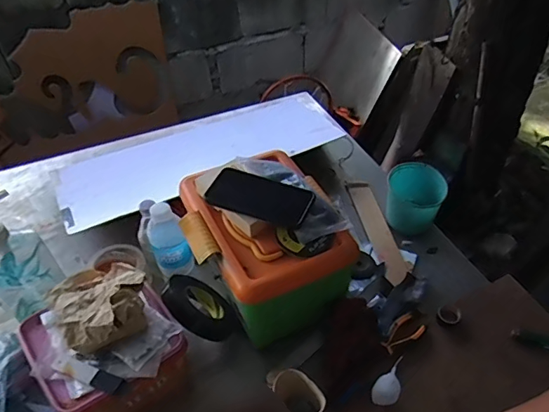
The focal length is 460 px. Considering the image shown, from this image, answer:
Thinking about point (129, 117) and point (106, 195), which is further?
point (129, 117)

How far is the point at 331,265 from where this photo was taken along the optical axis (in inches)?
27.53

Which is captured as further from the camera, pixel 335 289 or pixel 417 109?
pixel 417 109

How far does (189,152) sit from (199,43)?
0.930 meters

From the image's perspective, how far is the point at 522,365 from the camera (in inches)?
28.82

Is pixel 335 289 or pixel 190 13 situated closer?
pixel 335 289

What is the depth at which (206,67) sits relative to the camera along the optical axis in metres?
1.976

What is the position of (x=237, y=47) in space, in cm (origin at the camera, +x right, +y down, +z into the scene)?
(-12.9, -61.4, 197.9)

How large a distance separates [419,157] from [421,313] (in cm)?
111.1

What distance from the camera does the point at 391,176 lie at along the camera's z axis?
0.982 m

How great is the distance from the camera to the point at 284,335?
76.3 centimetres

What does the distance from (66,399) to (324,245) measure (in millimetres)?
418

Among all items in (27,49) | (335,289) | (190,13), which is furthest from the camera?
(190,13)

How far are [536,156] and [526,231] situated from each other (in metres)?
0.447

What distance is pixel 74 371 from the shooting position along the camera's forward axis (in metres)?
0.658

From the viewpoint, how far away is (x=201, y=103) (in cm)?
204.6

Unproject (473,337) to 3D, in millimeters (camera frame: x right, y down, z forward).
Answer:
(358, 235, 771)

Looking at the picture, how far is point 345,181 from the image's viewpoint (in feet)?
3.657

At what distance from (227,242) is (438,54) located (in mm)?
1294

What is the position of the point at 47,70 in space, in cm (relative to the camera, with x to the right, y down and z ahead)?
(-72.6, -42.8, 172.5)

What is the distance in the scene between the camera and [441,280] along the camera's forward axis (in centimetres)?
87.3

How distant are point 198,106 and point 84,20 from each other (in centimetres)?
49.5

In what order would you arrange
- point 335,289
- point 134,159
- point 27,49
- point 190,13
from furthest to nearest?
point 190,13 > point 27,49 > point 134,159 > point 335,289
